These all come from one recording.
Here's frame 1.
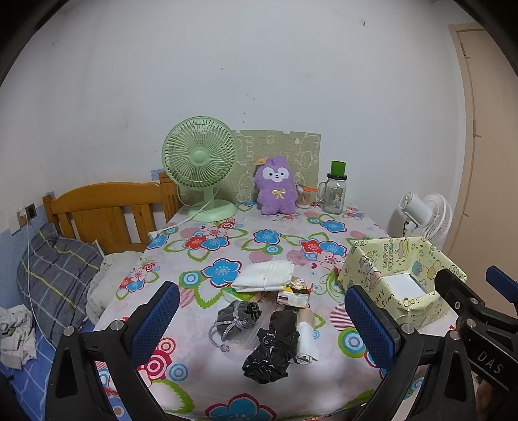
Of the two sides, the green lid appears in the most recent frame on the right.
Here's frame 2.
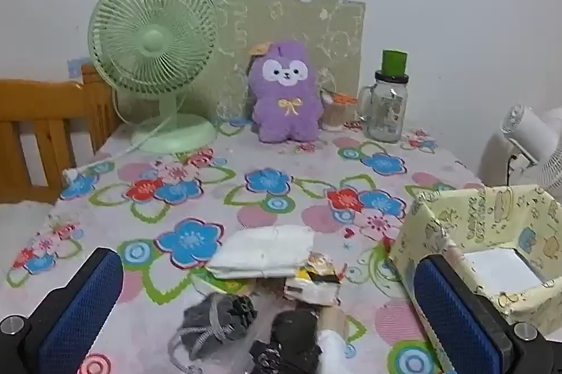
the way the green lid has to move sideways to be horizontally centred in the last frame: left.
